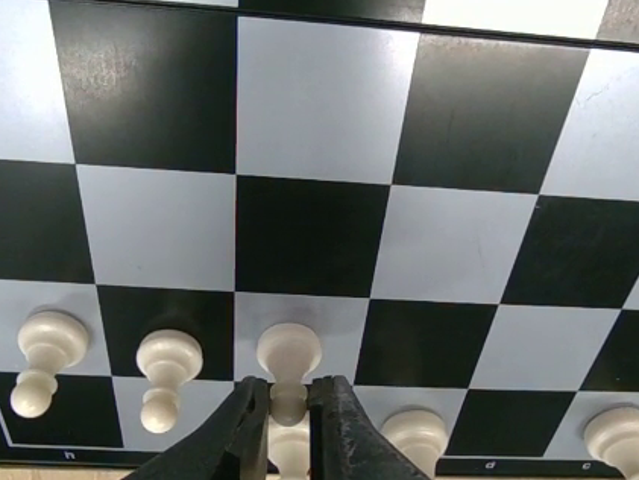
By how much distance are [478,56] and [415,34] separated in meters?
0.013

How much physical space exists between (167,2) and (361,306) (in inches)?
3.10

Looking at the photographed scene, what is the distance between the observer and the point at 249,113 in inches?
4.89

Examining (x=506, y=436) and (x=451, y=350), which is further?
(x=506, y=436)

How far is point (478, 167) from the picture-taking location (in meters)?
0.132

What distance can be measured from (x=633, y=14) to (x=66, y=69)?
100 millimetres

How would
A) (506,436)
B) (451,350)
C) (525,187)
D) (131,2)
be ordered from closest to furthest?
(131,2) → (525,187) → (451,350) → (506,436)

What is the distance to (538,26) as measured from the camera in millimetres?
115

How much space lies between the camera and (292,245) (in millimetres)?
143

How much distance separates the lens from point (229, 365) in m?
0.166

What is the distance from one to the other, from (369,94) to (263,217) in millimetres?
35

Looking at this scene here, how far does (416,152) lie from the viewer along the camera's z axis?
130mm

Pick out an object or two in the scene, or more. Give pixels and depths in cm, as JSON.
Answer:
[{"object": "white pawn", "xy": [290, 353], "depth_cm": 15.5}]

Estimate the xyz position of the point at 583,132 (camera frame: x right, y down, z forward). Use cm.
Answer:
(5.2, -2.1, 12.8)

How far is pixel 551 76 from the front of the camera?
12.1cm

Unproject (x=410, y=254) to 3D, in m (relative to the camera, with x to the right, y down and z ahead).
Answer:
(0.020, 0.003, 0.146)

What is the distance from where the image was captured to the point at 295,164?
0.131 meters

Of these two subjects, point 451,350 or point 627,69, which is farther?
point 451,350
